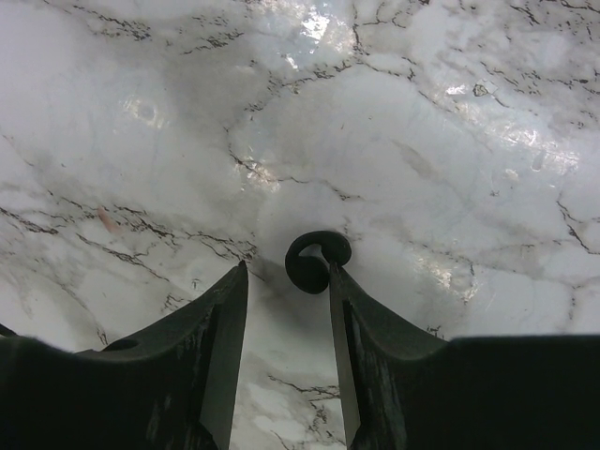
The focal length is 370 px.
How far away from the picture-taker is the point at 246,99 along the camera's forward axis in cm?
14.0

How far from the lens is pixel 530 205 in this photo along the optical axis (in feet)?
0.449

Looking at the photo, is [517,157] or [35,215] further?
[35,215]

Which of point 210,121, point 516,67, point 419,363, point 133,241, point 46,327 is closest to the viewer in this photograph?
point 419,363

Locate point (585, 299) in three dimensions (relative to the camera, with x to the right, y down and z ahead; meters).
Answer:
(0.113, 0.029, 0.145)

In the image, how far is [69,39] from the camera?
142 mm

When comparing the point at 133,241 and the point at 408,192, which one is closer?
the point at 408,192

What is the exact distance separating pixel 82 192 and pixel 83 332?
0.076 meters

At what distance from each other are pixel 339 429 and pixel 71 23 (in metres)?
0.215

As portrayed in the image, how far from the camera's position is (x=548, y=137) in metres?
0.129

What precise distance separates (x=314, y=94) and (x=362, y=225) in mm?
54

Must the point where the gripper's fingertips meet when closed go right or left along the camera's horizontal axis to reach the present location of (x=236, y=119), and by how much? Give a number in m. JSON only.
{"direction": "left", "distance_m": 0.019}

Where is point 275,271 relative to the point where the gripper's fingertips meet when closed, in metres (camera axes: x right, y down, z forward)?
(-0.006, 0.000, 0.012)

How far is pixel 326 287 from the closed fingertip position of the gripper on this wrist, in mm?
21

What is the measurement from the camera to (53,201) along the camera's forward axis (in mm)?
167

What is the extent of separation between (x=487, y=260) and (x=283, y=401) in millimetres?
118

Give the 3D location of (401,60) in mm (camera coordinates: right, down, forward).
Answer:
(35, -58, 128)

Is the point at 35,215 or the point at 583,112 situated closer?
the point at 583,112

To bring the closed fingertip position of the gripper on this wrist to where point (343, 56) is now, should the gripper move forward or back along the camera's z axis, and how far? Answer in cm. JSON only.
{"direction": "back", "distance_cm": 1.9}

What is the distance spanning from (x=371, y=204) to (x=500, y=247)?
5.3 centimetres

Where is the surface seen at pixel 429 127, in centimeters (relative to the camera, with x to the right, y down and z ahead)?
(4.6, -3.6, 13.4)

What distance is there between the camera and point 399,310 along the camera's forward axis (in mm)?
159

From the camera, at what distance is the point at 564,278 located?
144mm

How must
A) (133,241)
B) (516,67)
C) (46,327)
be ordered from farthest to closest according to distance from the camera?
(46,327) → (133,241) → (516,67)

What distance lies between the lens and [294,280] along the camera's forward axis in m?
0.158

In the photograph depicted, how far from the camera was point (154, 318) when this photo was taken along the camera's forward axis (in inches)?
7.06

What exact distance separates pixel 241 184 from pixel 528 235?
0.375 feet
